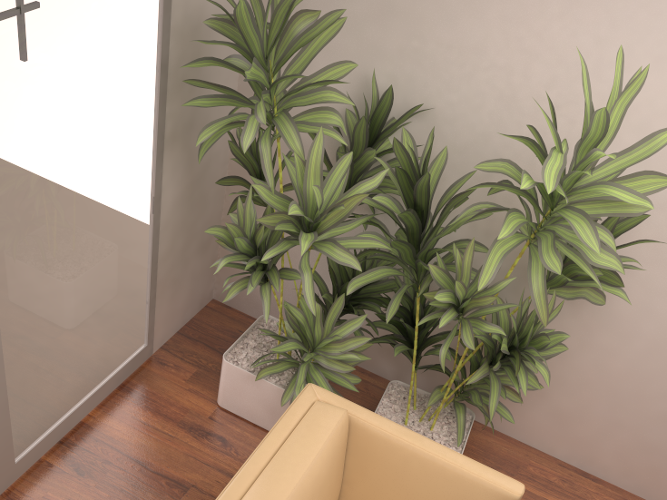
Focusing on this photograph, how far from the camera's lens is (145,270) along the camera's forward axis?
3.62m

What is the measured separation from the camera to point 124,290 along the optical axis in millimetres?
3508

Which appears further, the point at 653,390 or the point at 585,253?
the point at 653,390

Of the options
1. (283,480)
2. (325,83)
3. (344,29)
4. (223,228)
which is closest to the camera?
(283,480)

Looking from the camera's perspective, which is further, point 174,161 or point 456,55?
point 174,161

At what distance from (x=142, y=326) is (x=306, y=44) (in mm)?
1653

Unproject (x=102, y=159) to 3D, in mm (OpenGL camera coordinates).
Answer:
(-853, 332, -2990)

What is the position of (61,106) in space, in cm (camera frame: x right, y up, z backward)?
(-89, 47, -267)

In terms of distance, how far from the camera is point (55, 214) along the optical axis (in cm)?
285

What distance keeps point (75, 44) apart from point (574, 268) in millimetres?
1888

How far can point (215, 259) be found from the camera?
14.2 feet

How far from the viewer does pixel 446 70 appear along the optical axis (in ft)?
11.0

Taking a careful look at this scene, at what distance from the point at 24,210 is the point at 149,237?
89 centimetres

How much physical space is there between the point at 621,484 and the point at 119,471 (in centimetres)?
240

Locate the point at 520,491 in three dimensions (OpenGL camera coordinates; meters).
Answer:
(0.64, -0.82, -2.68)

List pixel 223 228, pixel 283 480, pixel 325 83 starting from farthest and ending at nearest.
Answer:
pixel 223 228 → pixel 325 83 → pixel 283 480

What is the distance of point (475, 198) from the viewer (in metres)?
3.53

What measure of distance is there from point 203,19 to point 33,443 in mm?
1872

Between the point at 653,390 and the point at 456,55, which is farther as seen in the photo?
the point at 653,390

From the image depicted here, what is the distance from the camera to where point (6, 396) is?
2947 millimetres

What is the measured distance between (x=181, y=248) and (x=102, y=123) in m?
1.07

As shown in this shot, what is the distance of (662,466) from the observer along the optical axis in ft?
12.2

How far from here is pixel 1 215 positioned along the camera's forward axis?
8.46 feet
